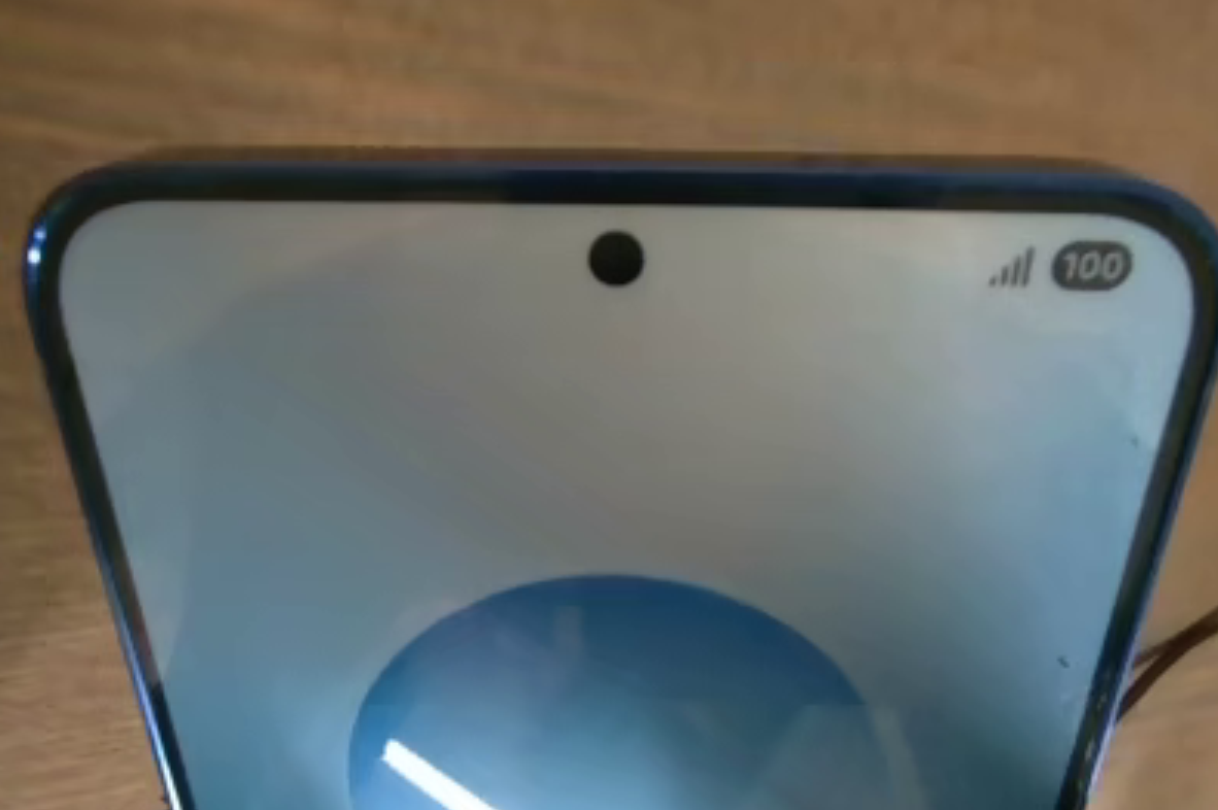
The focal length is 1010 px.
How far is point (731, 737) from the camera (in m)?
0.080
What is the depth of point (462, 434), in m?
0.068
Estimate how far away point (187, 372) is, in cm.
6.6
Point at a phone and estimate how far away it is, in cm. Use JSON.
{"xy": [629, 474], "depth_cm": 6.9}
